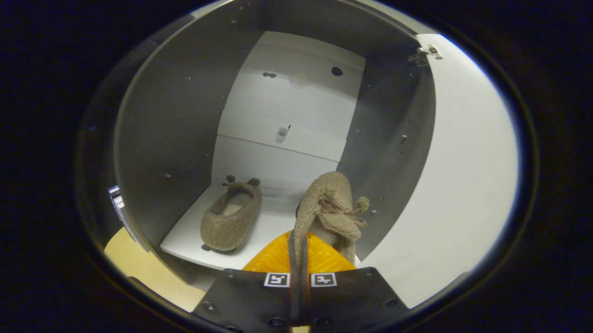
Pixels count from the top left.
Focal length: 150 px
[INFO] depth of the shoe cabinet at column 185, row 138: 180 mm
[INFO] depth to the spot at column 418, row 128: 170 mm
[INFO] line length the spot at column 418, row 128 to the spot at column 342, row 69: 333 mm
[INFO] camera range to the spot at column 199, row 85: 155 mm
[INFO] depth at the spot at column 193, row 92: 149 mm
